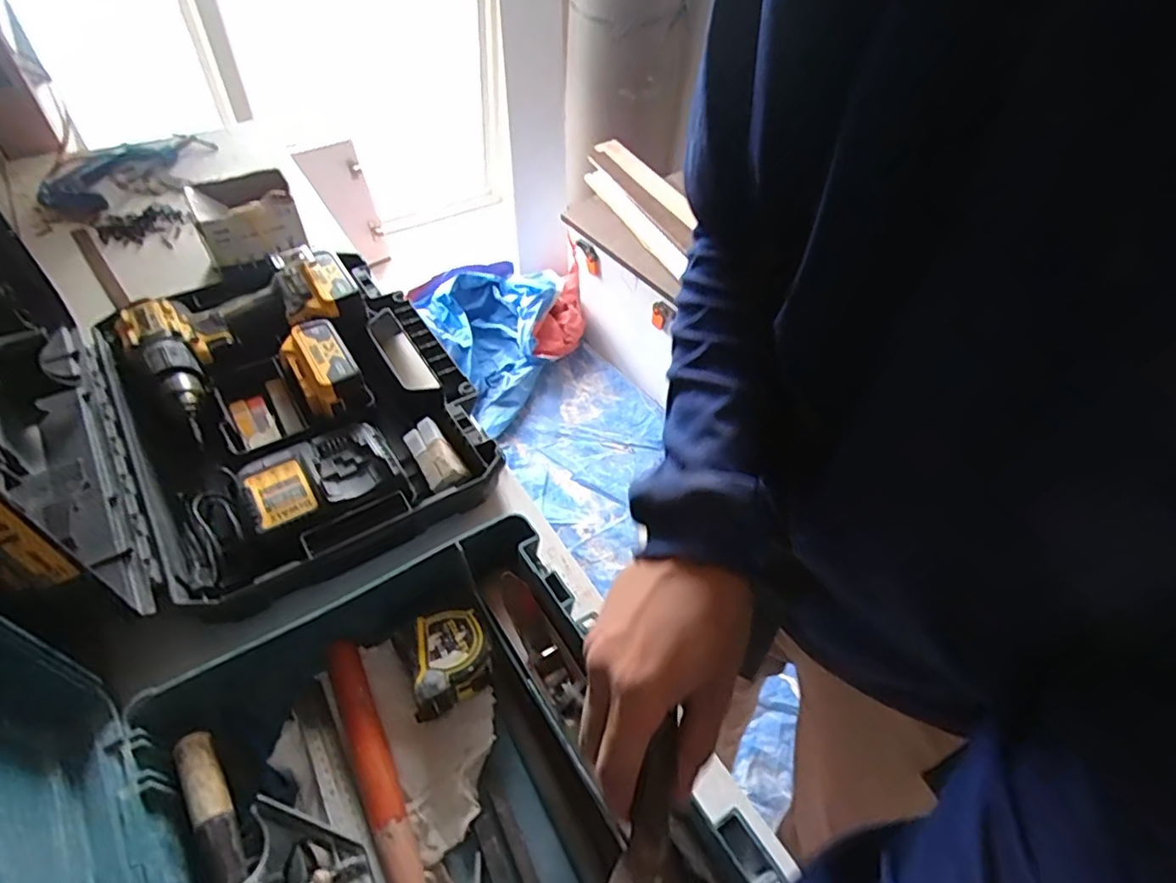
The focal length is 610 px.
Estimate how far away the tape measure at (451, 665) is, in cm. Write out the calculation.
Opposite edges: (439, 611), (439, 717)
Real size ≈ 9.1 cm
Size in the image = 717 − 611 = 106 px
Depth = focal length × real size / size in the image = 610 × 9.1 / 106 = 52.4 cm
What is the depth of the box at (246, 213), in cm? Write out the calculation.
Opposite edges: (196, 230), (294, 201)
Real size ≈ 13.9 cm
Size in the image = √((294 − 196)² + (230 − 201)²) = 102 px
Depth = focal length × real size / size in the image = 610 × 13.9 / 102 = 83.1 cm
